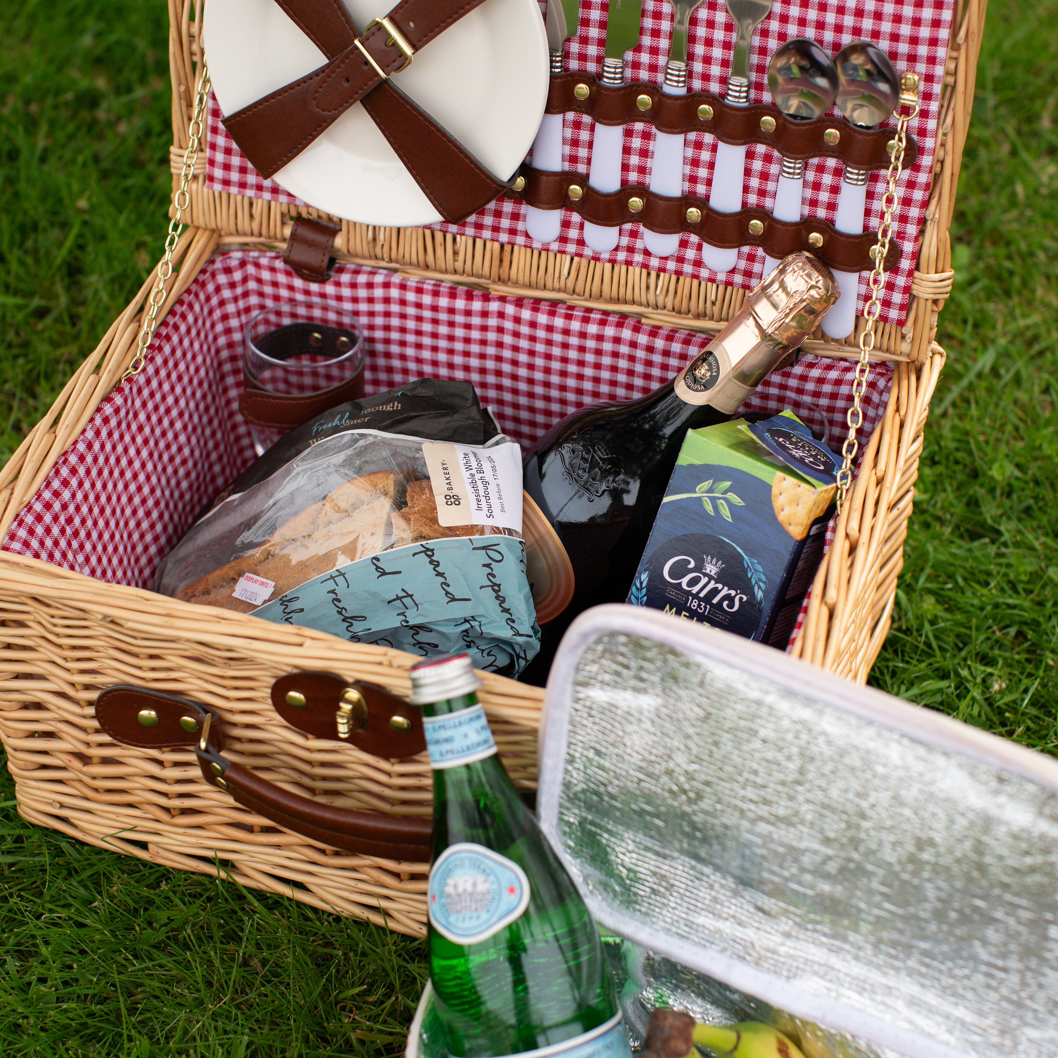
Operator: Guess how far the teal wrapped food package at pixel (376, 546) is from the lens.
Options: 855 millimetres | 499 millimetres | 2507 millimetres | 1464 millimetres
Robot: 855 millimetres
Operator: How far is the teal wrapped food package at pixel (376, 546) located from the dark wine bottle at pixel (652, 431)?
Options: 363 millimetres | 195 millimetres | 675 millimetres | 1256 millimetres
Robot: 195 millimetres
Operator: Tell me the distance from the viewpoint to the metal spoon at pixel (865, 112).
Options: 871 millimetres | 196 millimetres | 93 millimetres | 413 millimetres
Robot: 871 millimetres
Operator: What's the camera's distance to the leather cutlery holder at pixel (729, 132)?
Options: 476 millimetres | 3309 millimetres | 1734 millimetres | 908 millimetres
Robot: 908 millimetres
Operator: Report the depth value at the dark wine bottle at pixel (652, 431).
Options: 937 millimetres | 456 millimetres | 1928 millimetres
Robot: 937 millimetres
